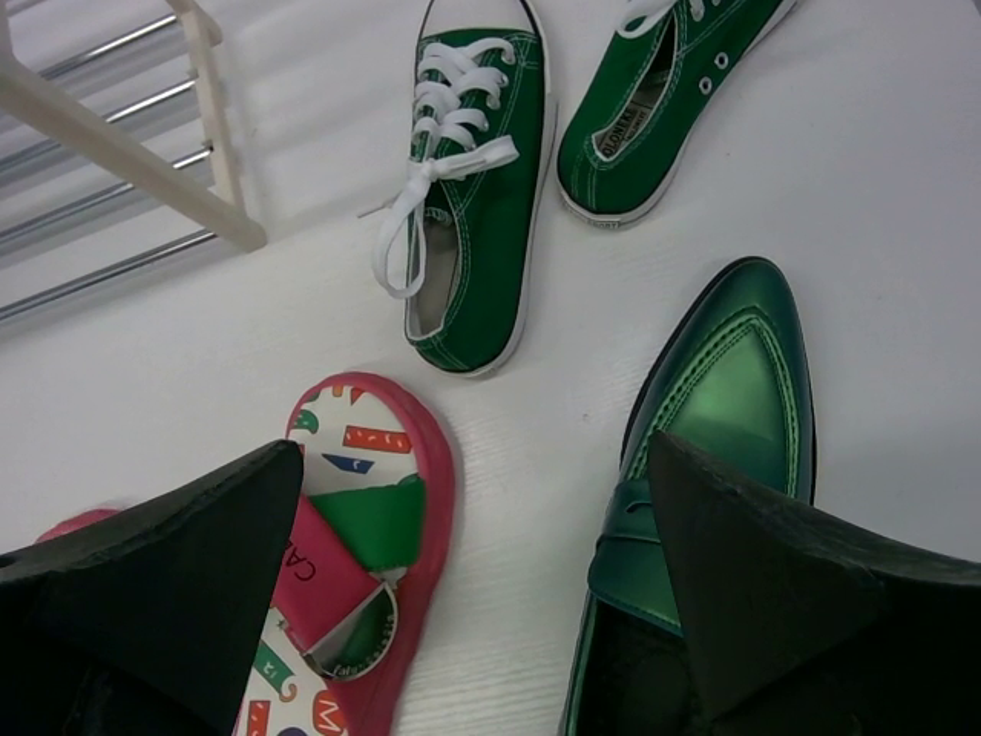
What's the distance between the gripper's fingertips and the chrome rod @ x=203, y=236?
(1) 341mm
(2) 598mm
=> 1
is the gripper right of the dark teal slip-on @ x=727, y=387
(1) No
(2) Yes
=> 1
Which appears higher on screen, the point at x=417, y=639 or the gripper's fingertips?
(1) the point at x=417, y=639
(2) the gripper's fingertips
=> 2
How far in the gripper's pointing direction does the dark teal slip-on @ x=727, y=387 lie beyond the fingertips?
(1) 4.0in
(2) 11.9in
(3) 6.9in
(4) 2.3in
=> 1
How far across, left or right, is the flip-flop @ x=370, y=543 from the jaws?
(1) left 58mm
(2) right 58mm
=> 1
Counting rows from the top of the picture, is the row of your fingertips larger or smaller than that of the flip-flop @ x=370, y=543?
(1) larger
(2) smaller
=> 2
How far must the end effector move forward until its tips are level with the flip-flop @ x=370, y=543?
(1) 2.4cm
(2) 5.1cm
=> 2
